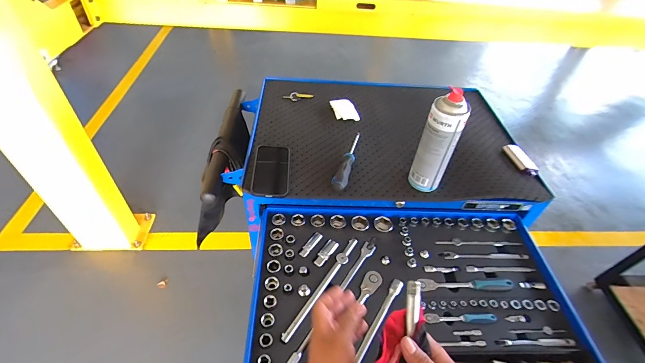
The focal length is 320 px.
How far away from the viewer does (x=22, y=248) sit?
5.286 feet

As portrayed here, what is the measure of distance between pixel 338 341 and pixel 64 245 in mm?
1810

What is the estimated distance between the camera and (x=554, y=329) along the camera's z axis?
1.969 feet

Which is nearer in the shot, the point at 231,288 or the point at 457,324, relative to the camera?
the point at 457,324

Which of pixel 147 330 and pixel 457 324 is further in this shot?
pixel 147 330

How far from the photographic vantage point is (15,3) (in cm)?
112.2

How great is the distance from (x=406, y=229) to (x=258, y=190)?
0.336 meters

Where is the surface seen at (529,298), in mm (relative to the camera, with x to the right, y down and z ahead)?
(411, 233, 632)

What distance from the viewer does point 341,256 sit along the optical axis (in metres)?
0.647

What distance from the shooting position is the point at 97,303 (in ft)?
4.585

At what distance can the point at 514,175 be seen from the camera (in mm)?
726

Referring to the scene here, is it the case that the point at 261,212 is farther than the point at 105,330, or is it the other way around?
the point at 105,330

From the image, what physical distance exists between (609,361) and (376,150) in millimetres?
2130

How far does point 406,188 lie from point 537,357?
381mm

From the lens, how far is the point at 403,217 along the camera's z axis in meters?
0.728

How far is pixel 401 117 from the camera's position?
0.881 meters

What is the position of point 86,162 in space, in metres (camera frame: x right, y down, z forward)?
(-0.927, -0.075, 1.251)

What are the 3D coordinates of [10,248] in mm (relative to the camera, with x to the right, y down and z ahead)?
(-1576, 337, 1612)

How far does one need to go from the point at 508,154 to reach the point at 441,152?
29.8cm

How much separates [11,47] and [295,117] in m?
0.948

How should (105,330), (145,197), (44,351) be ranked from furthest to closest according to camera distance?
(145,197) → (105,330) → (44,351)

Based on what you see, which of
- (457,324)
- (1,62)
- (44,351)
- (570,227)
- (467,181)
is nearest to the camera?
(457,324)

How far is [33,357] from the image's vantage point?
1.232m
